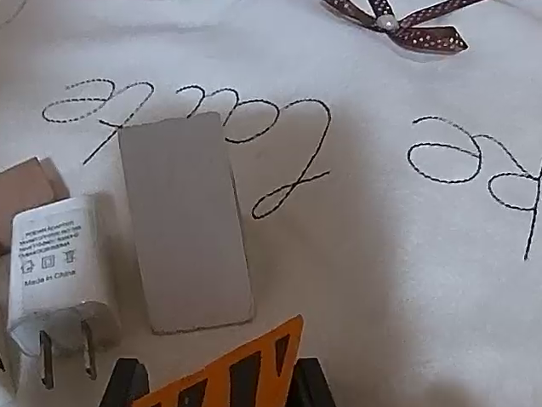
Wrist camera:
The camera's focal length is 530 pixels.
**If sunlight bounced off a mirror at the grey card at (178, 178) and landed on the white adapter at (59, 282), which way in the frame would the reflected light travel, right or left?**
Left.

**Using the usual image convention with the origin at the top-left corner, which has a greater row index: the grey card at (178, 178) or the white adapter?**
The white adapter.

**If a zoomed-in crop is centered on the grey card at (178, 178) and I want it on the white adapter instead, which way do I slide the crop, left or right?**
Left.

